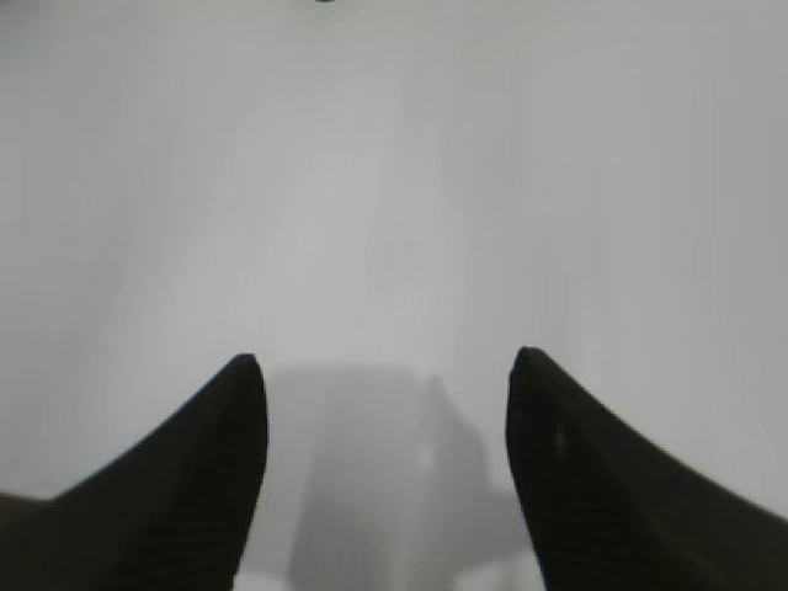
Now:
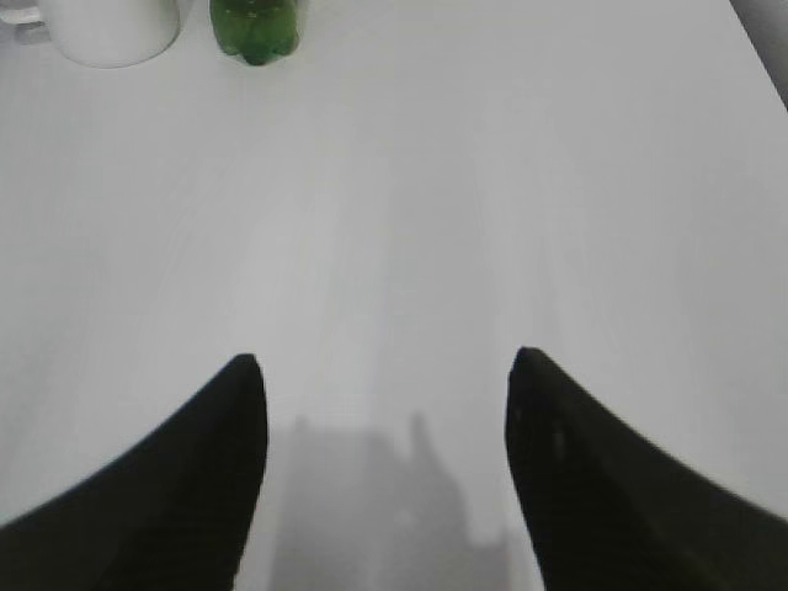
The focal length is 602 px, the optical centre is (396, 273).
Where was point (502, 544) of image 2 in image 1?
hidden
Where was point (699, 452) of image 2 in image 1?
[759, 463]
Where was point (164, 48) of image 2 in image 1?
out of view
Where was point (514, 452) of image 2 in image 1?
on the gripper
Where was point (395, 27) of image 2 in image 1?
out of view
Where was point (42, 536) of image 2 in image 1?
on the gripper
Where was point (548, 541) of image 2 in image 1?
on the gripper
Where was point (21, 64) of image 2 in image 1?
out of view
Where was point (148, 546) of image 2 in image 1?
on the gripper
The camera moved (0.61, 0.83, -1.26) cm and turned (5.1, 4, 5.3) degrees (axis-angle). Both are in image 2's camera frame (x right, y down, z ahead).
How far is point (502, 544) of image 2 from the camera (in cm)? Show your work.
In image 1: hidden, so can't triangulate
Depth ≈ 22.9 cm
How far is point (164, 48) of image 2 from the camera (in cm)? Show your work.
In image 1: out of view, so can't triangulate
Depth ≈ 39.8 cm
